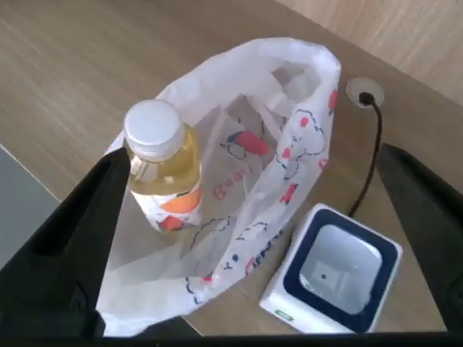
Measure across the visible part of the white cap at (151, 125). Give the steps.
True size ≈ 3.8 cm
Opposite edges: (140, 102), (168, 158)
Apparent size = √((168 − 140)² + (158 − 102)²) = 63 px
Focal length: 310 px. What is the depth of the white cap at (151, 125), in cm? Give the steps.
Depth = focal length × true size / apparent size = 310 × 3.8 / 63 = 18.7 cm
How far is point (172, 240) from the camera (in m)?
0.33
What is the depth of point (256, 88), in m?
0.35
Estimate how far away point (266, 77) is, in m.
0.35
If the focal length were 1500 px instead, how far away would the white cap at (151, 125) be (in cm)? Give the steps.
Depth = focal length × true size / apparent size = 1500 × 3.8 / 63 = 90.5 cm
